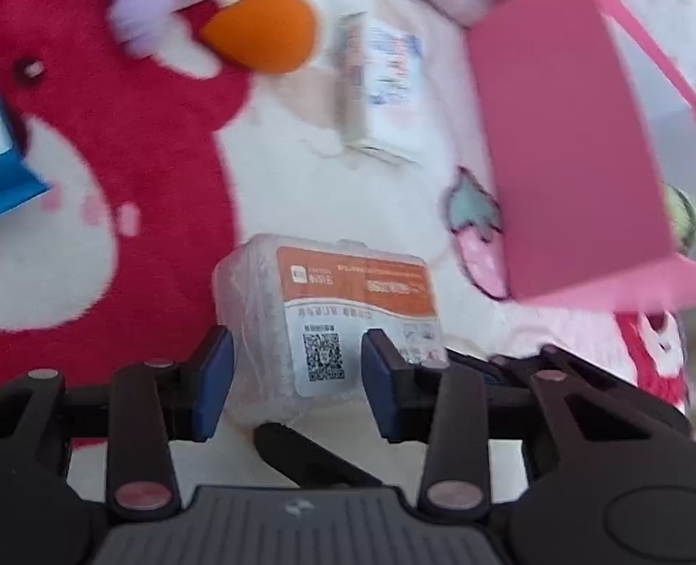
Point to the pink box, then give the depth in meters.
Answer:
[575, 134], 0.283 meters

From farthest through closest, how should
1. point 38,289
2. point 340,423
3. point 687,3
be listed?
point 687,3, point 340,423, point 38,289

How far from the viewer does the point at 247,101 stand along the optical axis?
22.7 cm

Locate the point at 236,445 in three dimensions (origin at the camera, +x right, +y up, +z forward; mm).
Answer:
(-39, -61, 186)

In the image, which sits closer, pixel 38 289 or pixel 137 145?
pixel 38 289

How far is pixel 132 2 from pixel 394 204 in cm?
16.1

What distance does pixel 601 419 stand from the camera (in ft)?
0.282

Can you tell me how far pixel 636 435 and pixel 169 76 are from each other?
0.206m

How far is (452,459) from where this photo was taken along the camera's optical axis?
7.3cm

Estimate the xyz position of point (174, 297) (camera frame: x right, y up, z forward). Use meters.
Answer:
(-0.062, -0.006, 0.186)

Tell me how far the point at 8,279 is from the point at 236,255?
0.248ft

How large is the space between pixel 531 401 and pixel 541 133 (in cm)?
25.0

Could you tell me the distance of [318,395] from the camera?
152mm

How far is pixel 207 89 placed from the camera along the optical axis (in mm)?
213

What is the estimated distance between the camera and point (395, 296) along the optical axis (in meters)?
0.184

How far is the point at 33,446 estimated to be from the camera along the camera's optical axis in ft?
0.218

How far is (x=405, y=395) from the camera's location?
0.113 m

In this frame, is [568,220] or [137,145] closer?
[137,145]
